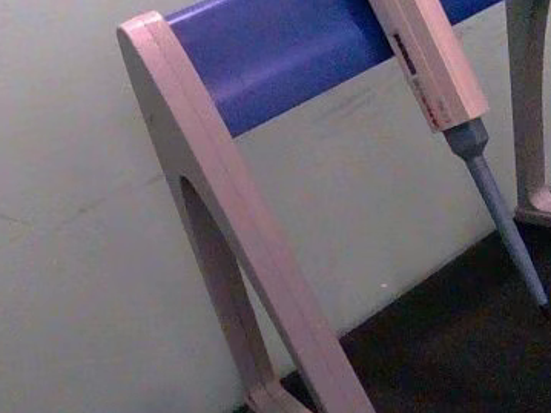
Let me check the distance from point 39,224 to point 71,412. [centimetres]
13.0cm
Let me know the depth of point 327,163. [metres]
0.432m
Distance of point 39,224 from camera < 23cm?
No
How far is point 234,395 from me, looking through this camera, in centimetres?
44.5cm
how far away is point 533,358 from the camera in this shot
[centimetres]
32.4cm
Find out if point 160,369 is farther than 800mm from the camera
No
